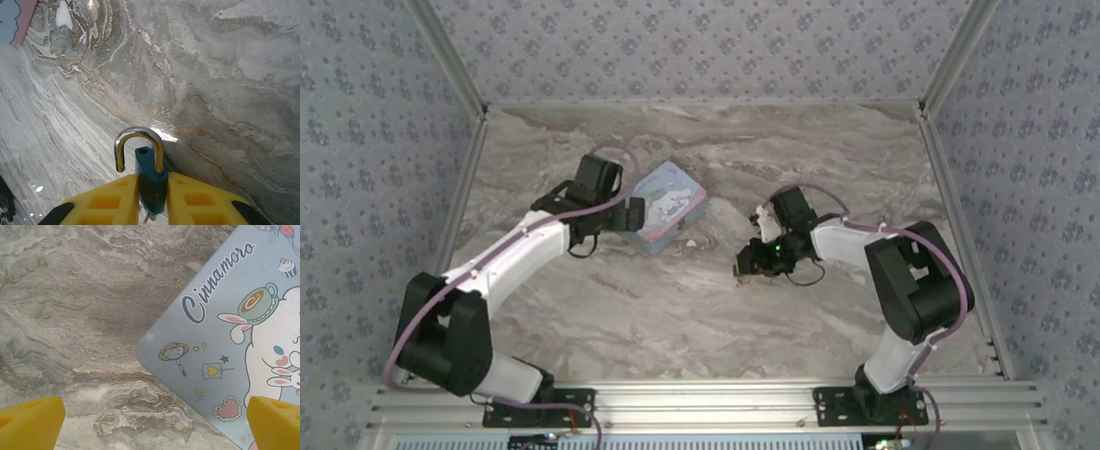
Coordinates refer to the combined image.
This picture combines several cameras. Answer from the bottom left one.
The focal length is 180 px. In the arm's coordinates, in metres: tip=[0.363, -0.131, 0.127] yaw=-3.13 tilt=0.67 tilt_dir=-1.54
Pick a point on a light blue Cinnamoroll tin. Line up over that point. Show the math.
Light blue Cinnamoroll tin: pixel (225, 342)
Where the gripper would land: (156, 391)
Offset right in the picture ≈ 0.051 m
Offset up in the picture ≈ 0.039 m
Picture right, in the arm's axes = (cos(yaw), sin(yaw)) = (cos(-3.13), sin(-3.13)) = (-1.000, -0.012)
Picture up, in the arm's axes = (-sin(yaw), cos(yaw)) = (0.012, -1.000)
Move = offset right × picture right + offset up × picture up = 0.051 × (-1.000, -0.012) + 0.039 × (0.012, -1.000) = (-0.051, -0.040) m
New position = tip + move = (0.363, -0.131) + (-0.051, -0.040) = (0.312, -0.171) m
Distance to move = √((-0.051)² + (-0.040)²) = 0.065 m
Already lined up (within 0.02 m)? 0.065 ≥ 0.02, so no
